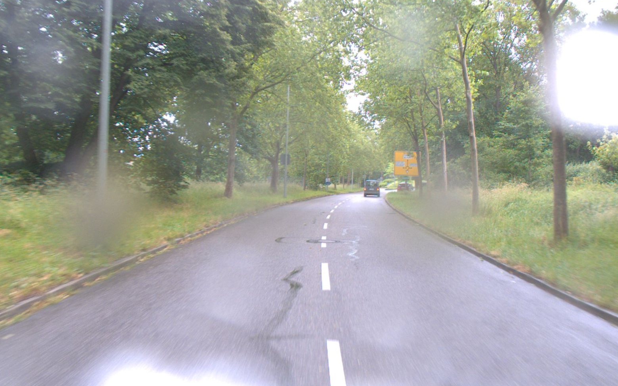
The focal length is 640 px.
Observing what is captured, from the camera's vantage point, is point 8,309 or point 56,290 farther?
point 56,290

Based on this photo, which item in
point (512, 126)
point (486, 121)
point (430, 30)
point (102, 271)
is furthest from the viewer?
point (486, 121)

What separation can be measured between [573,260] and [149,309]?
742cm

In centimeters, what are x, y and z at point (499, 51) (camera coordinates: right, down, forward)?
(1450, -1033, 4901)

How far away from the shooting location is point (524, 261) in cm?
1221

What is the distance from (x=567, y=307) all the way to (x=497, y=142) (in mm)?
32338

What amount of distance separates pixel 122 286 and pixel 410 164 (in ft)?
202

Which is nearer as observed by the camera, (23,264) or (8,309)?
(8,309)

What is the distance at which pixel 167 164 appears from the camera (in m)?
27.7

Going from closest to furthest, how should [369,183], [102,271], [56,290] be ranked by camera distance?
[56,290], [102,271], [369,183]

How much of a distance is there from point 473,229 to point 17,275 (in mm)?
12958

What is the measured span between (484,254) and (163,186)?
16.5 meters

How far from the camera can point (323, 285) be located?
9.16m

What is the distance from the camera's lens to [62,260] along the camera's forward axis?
9.74 metres

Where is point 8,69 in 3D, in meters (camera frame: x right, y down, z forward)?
(-9.36, -3.68, 19.78)

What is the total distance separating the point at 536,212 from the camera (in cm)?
2086

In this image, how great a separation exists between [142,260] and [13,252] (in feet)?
7.70

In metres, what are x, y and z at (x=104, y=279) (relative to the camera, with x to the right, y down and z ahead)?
(-3.08, 1.23, 9.61)

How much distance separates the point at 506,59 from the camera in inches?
1917

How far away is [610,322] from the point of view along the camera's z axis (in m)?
7.64

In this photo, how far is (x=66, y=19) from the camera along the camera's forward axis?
67.3 feet

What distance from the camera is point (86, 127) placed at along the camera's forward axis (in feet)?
79.6

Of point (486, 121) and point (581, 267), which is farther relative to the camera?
point (486, 121)
